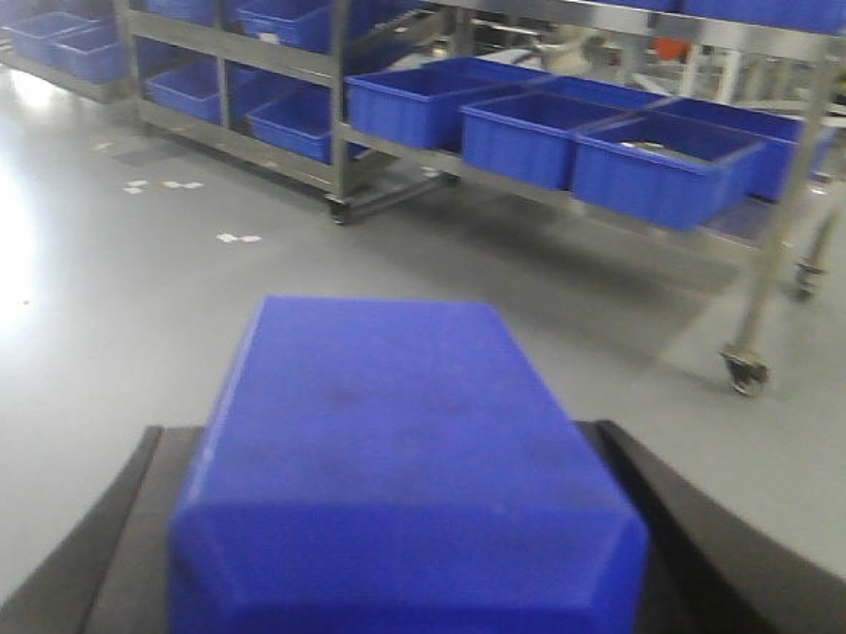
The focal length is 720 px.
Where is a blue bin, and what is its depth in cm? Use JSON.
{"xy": [668, 191], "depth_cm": 173.5}
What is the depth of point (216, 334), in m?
2.011
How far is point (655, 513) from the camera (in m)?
0.094
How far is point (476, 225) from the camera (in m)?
2.694
